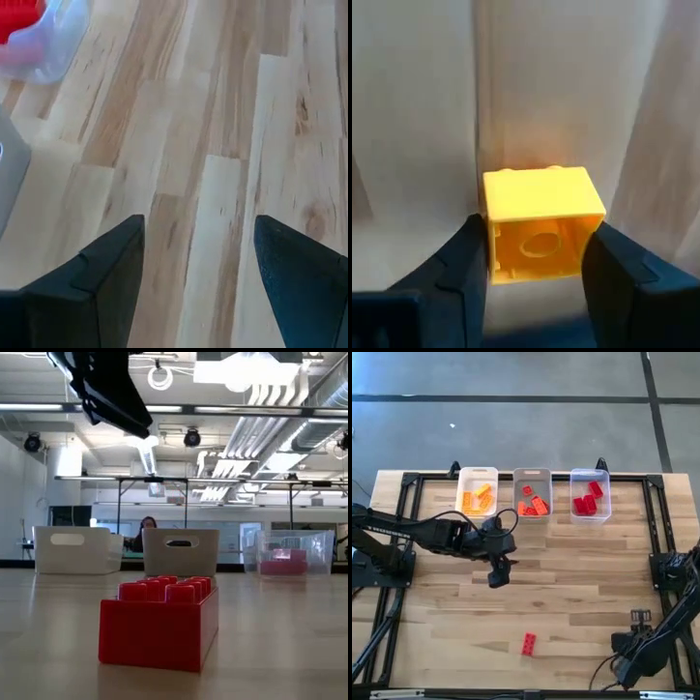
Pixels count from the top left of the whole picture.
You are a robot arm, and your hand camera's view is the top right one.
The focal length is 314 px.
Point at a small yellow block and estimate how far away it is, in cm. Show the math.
Location: (542, 221)
Edges: (487, 228), (602, 219)
Size in pixels = √((602 − 487)² + (228 − 219)²) = 115 px
True size ≈ 3.3 cm
Depth = focal length × true size / size in pixels = 314 × 3.3 / 115 = 9.0 cm
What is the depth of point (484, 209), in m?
0.101
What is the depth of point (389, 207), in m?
0.102
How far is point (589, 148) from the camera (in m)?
0.103
